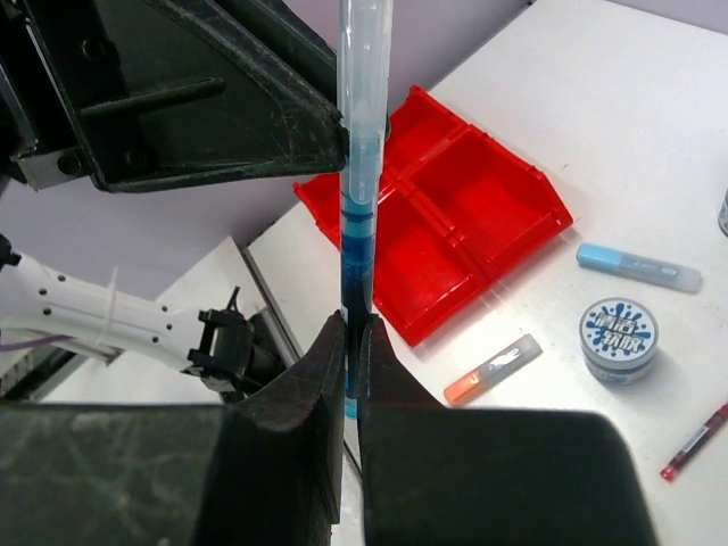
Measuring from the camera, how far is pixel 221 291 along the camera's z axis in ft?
2.451

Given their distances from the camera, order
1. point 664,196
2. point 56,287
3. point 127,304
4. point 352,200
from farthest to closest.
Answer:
point 664,196, point 127,304, point 56,287, point 352,200

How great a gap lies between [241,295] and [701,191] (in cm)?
63.6

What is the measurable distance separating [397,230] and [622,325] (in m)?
0.319

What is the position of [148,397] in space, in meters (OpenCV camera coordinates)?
(-0.361, 0.205, 0.710)

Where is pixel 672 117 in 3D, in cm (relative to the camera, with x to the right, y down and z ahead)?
(37.2, -18.9, 54.9)

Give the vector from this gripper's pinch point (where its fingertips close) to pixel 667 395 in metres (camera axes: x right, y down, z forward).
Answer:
(0.283, 0.100, 0.269)

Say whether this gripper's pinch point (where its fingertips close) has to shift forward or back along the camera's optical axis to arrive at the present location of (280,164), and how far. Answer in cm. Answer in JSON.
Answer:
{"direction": "back", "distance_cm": 3.9}

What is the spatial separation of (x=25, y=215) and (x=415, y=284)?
55.5 cm

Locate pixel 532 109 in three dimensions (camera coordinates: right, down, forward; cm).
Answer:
(23.4, -23.5, 65.3)

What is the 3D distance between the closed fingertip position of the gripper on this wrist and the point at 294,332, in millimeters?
519

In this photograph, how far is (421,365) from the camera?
540mm

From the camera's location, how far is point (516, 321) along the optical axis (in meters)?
0.515

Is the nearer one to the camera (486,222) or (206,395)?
(486,222)

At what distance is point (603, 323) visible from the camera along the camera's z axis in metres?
0.407

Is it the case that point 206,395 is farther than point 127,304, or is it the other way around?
point 206,395

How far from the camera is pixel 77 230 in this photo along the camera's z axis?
0.669 m

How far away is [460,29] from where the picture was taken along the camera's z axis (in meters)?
0.783

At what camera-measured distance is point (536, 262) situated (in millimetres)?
539

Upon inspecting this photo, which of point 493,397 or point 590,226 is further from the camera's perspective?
point 590,226

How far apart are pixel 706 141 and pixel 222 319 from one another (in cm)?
60.5

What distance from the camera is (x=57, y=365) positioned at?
879 mm

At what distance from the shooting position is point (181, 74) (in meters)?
0.115

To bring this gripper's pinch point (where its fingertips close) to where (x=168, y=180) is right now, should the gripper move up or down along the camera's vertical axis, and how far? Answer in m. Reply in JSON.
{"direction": "up", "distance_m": 0.044}

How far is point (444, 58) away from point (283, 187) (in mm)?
371

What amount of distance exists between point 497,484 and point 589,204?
581 millimetres

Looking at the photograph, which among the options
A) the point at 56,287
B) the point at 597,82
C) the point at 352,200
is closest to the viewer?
the point at 352,200
